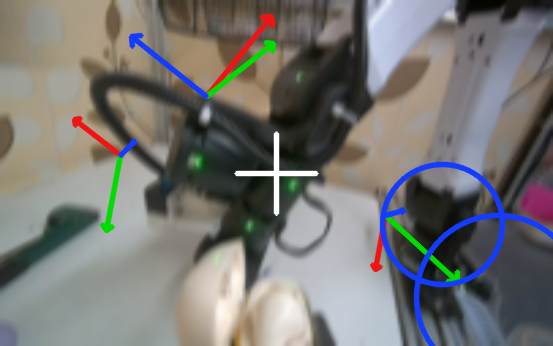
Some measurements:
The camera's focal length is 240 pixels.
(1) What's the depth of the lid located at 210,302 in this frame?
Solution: 6.6 centimetres
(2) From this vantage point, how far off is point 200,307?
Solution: 6.6 centimetres
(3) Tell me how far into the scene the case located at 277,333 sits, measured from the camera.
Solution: 6.0 centimetres
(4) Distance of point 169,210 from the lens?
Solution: 25.6 centimetres
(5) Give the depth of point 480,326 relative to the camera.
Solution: 31.6 centimetres
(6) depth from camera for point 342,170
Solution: 72.6 centimetres
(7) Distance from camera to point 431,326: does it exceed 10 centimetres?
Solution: Yes
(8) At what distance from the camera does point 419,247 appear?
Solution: 37.2 centimetres
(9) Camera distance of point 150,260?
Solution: 35.2 centimetres
